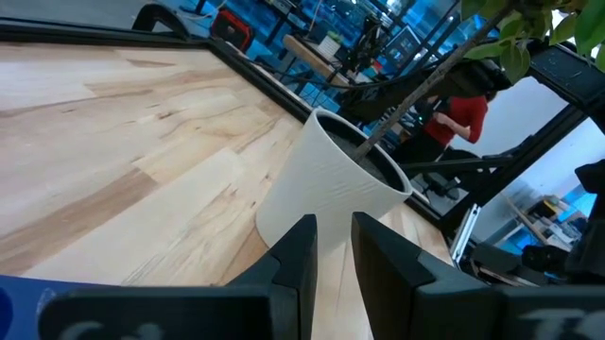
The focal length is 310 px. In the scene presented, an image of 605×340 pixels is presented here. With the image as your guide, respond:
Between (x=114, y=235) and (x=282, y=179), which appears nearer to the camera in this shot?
(x=114, y=235)

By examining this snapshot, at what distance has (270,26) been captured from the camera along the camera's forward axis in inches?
133.11

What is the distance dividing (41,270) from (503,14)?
376mm

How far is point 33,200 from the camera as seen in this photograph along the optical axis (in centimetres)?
21.6

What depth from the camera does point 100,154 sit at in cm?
28.5

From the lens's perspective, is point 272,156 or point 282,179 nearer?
point 282,179

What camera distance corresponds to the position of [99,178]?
10.39 inches

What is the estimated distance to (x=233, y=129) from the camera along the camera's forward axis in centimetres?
49.0

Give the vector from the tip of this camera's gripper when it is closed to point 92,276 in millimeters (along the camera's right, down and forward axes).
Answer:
(-153, 50, 93)

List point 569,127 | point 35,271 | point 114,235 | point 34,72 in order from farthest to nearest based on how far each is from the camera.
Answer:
point 569,127 → point 34,72 → point 114,235 → point 35,271

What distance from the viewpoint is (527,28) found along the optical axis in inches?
10.52

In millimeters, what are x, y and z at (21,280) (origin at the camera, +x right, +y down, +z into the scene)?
(-158, 60, 169)

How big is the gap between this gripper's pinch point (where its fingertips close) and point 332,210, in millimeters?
179

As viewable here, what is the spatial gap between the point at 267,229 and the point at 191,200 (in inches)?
3.33

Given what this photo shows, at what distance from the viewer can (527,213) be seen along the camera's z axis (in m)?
3.16

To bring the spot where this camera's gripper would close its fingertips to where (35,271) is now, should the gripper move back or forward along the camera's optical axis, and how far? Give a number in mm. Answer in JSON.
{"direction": "forward", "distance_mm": 76}

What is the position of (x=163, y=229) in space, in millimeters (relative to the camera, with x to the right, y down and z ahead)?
(-124, 50, 265)

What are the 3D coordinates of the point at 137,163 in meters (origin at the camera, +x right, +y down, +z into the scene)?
(-0.169, -0.009, 0.306)

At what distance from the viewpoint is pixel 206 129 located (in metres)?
0.44

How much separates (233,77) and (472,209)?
25.29 inches

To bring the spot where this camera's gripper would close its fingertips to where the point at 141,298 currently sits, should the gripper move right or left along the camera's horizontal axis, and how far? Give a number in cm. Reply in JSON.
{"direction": "left", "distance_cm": 2.9}

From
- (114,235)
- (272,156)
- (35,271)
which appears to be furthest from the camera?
(272,156)

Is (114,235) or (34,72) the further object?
(34,72)

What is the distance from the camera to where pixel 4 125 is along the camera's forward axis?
0.25m

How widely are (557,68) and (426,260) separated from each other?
0.41m

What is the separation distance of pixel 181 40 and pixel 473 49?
0.55 metres

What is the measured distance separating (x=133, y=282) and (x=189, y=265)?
4.6cm
